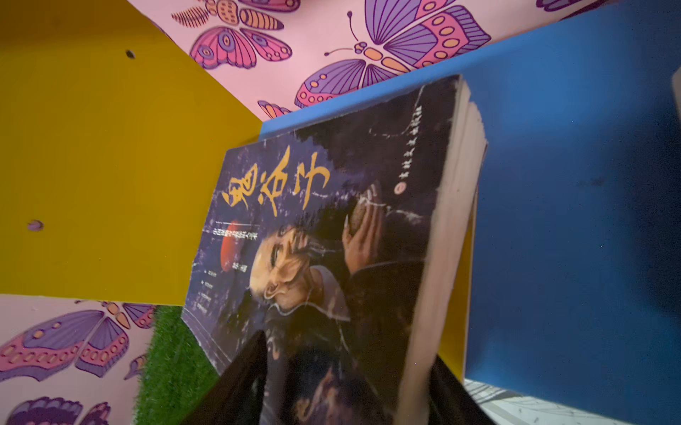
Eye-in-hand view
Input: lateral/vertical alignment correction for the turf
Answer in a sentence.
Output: 24.6 centimeters to the left and 31.7 centimeters down should do it.
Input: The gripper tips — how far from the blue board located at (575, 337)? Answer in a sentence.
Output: I estimate 10.6 centimeters.
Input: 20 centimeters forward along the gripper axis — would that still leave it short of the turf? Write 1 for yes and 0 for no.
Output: 0
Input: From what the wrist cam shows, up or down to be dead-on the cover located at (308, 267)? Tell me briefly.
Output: Direction: up.
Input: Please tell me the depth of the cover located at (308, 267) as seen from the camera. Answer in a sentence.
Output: The cover located at (308, 267) sits about 10.2 centimeters away.
